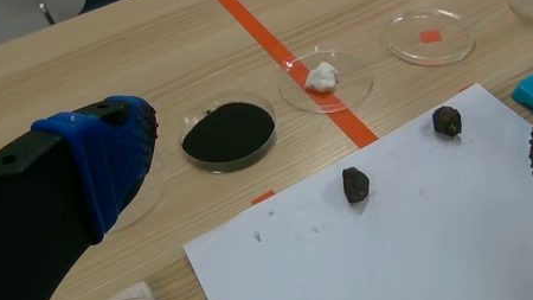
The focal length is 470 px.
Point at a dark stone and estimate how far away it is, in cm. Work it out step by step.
Location: (355, 184)
Edges: (355, 168), (355, 202)
Span in pixels = 202 − 168 = 34 px
Physical span ≈ 2.5 cm
Depth = focal length × physical span ÷ span in pixels = 470 × 2.5 ÷ 34 = 34.6 cm
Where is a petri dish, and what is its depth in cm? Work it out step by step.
Location: (435, 37)
Edges: (386, 40), (473, 35)
Span in pixels = √((473 − 386)² + (40 − 35)²) = 87 px
Physical span ≈ 9.1 cm
Depth = focal length × physical span ÷ span in pixels = 470 × 9.1 ÷ 87 = 49.2 cm
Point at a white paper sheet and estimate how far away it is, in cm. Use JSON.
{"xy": [448, 285], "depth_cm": 30.7}
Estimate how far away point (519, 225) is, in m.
0.33
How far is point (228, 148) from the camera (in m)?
0.40
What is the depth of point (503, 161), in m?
0.37
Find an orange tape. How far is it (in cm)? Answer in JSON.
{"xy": [355, 131], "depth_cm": 41.1}
